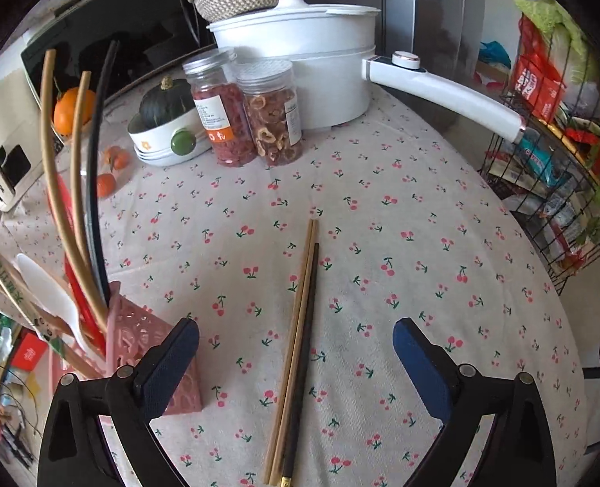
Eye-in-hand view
I'd like the distance from the camera to point 413,412. -> 0.132 metres.
What distance separates point 166,326 from point 485,176? -> 0.547 metres.
Point 485,176 closer than 0.2 metres to the lens? True or false? -> False.
How far is point 128,147 from where the picture was taken? -> 0.322 metres.
Is point 113,327 located more distant from the camera compared to point 337,400? True or false? -> False.
